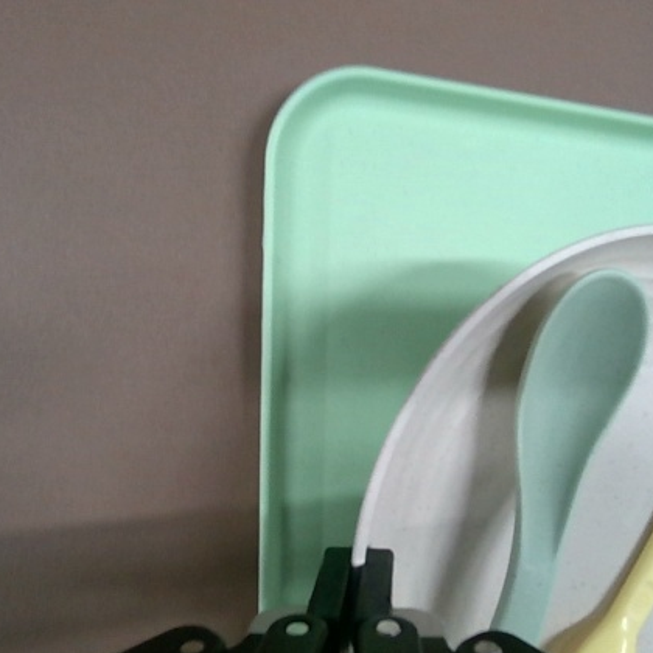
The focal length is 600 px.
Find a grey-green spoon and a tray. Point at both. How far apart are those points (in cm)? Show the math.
Grey-green spoon: pixel (585, 356), depth ~ 16.9 cm
Tray: pixel (415, 190), depth ~ 21.6 cm
Gap in the image plane ~ 7.7 cm
Depth gap = 21.6 - 16.9 = 4.7 cm
Straight-line distance = sqrt(gap in the image plane**2 + depth gap**2) = sqrt(7.7**2 + 4.7**2) = 9.0 cm
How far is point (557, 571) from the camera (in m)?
0.191
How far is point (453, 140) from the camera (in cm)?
21.9
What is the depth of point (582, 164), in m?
0.234
